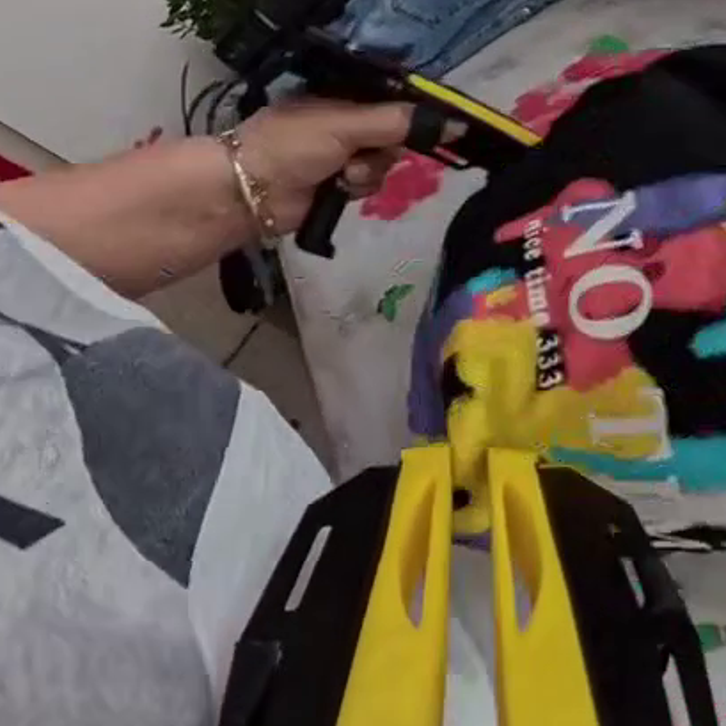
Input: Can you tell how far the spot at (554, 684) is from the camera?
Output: 2.2 inches
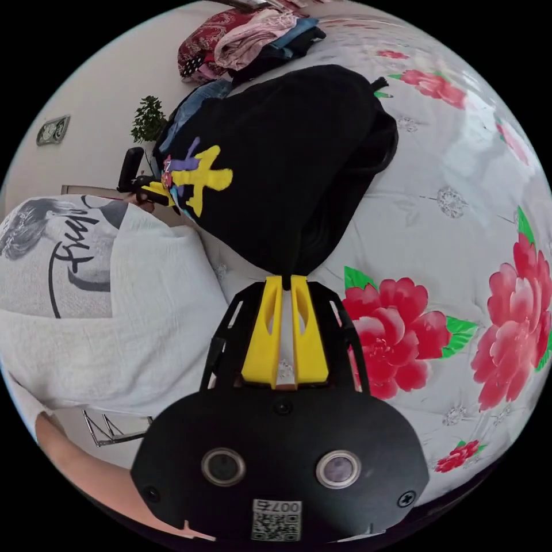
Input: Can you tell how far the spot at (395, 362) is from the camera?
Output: 5.2 inches
